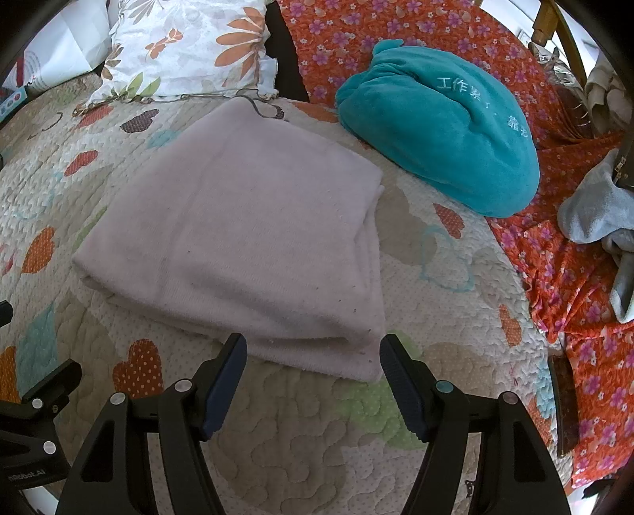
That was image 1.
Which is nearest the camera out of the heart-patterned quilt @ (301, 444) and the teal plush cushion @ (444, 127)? The heart-patterned quilt is closest.
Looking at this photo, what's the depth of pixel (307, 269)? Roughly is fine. Roughly 14 centimetres.
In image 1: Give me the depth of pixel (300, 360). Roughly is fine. Its depth is about 14 centimetres.
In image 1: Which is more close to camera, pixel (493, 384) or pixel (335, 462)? The nearer one is pixel (335, 462).
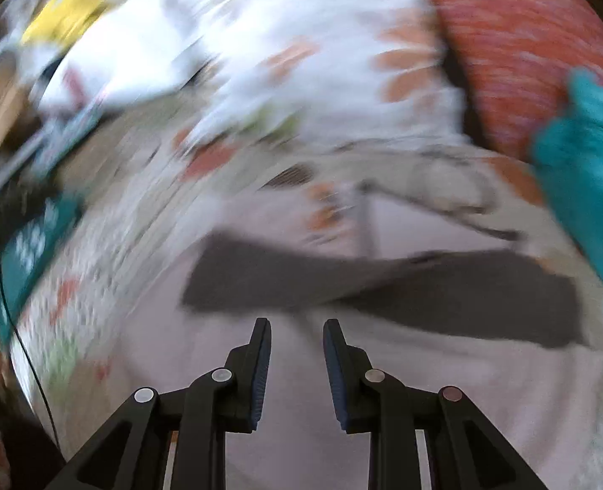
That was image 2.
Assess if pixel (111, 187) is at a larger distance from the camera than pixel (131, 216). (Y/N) Y
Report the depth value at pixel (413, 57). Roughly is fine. I'd say 23 centimetres.
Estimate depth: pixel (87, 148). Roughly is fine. I'd estimate 42 centimetres.
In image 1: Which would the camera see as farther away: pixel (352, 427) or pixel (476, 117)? Looks like pixel (476, 117).
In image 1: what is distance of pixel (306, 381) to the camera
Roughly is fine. Maybe 14 centimetres.
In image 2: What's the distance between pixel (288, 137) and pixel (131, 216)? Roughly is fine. It comes to 25 centimetres.
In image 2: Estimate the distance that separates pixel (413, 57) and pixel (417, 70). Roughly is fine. It comes to 2 centimetres.
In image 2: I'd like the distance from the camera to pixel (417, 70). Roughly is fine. Roughly 24 centimetres.
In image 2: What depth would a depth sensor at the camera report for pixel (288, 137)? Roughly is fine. About 34 centimetres.
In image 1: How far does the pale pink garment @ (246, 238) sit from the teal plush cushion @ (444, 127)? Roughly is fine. I'd say 29 centimetres.
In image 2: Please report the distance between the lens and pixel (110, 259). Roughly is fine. Depth: 26 centimetres.
